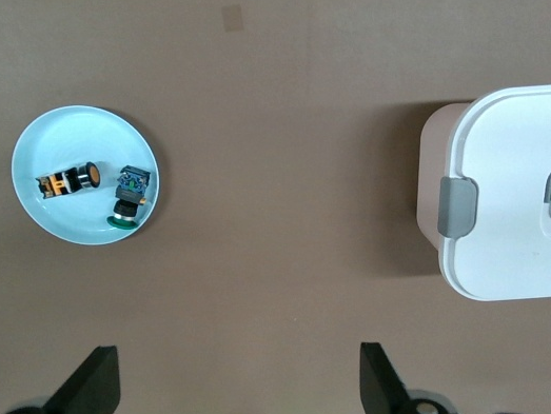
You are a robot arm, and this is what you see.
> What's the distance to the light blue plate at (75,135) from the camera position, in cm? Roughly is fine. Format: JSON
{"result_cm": 52}
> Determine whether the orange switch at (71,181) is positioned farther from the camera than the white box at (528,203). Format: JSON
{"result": true}
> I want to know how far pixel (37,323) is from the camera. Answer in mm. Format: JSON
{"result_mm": 596}
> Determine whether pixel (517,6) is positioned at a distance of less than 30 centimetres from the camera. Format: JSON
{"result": false}
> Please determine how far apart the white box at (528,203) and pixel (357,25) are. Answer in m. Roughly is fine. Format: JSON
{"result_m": 0.29}
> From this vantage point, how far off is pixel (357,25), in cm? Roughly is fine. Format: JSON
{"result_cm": 51}
